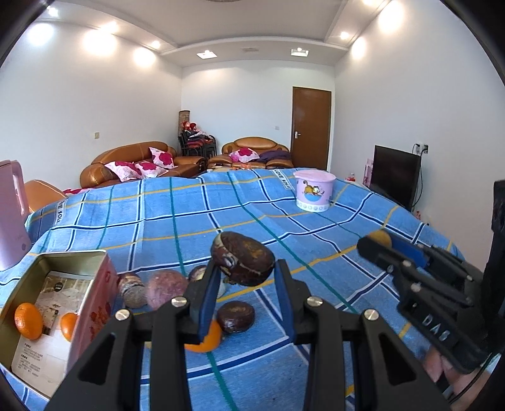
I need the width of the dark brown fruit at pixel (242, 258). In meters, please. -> 0.037 m
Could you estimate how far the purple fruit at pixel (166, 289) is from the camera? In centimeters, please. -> 16.0 cm
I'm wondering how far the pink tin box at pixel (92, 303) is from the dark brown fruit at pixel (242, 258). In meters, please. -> 0.160 m
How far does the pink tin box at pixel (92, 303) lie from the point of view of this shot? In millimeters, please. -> 126 mm
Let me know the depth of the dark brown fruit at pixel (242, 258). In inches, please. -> 4.1 in
